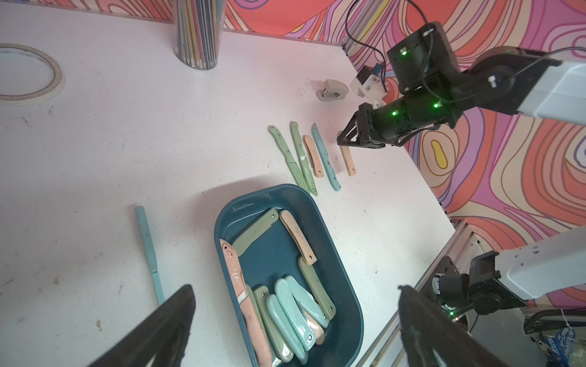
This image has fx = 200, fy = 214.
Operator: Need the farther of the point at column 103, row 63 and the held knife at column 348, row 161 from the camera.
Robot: The held knife at column 348, row 161
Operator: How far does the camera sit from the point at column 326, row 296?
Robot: Roughly 325 millimetres
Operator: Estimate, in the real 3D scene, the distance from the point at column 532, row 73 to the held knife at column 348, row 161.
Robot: Roughly 303 millimetres
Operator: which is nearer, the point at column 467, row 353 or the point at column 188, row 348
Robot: The point at column 467, row 353
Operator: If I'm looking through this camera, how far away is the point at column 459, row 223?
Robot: Roughly 639 millimetres
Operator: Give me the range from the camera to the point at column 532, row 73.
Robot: Roughly 235 millimetres
